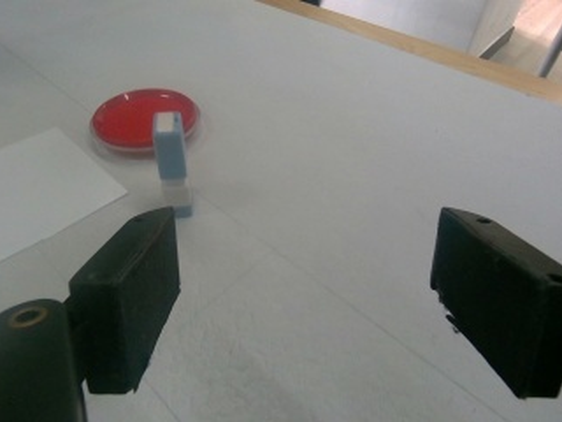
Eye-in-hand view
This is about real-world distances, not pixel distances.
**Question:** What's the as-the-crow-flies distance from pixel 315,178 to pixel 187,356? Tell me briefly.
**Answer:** From pixel 315,178 to pixel 187,356 it is 0.141 m.

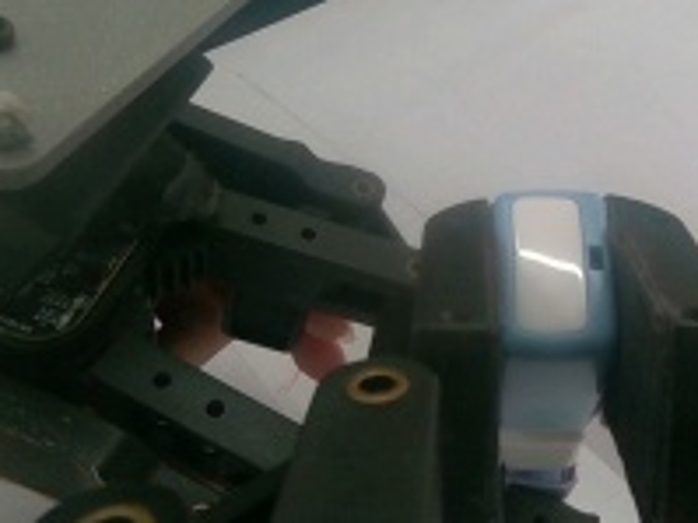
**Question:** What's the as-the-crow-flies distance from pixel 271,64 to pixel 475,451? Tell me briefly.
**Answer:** From pixel 271,64 to pixel 475,451 it is 0.413 m.

